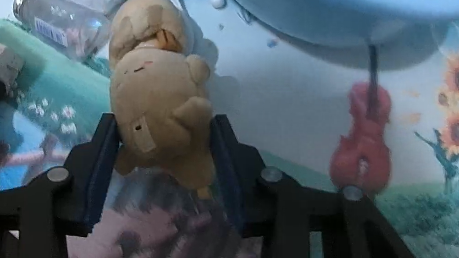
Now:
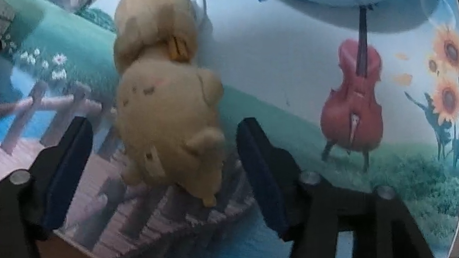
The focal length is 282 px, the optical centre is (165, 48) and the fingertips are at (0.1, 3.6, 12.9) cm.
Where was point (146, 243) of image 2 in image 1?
out of view
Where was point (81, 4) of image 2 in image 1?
[87, 53]
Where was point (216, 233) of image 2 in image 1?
out of view
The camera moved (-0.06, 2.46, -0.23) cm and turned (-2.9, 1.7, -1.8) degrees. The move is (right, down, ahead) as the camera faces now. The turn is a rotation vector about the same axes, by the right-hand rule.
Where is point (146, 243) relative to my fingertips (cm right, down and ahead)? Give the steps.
Match in image 1: out of view, so can't triangulate
Depth ~ 12.0 cm
Right of the camera ~ -1.0 cm
Down from the camera ~ 10.1 cm
From the fingertips = (right, down, depth) - fingertips = (-1.0, 10.1, 12.0) - (0.1, 3.6, 12.9) = (-1.1, 6.5, -0.9) cm
Is that point where the fingertips would close? no
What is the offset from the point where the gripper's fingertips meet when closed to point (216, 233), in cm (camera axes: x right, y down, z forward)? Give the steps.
Match in image 1: out of view, so can't triangulate
Depth ~ 11.9 cm
Right of the camera ~ 2.6 cm
Down from the camera ~ 9.5 cm
From the fingertips = (right, down, depth) - fingertips = (2.6, 9.5, 11.9) - (0.1, 3.6, 12.9) = (2.5, 5.9, -1.0) cm
Is that point where the fingertips would close? no
